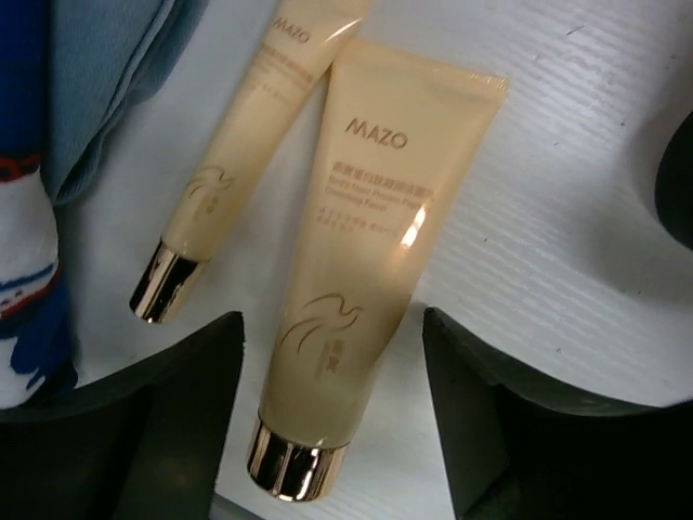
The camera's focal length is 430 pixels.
In the camera view, does sliding the larger cream tube @ <368, 249> toward the thinner tube @ <244, 163> mean moving it left or right? Answer: left
In a Cartesian frame with y pointing up over the image, would subtracting the y of the thinner tube @ <244, 163> from the y of the larger cream tube @ <368, 249> give a positive or negative number? Answer: negative
Trimming the picture from its left side, which would disappear sooner: the larger cream tube @ <368, 249> or the thinner tube @ <244, 163>? Answer: the thinner tube
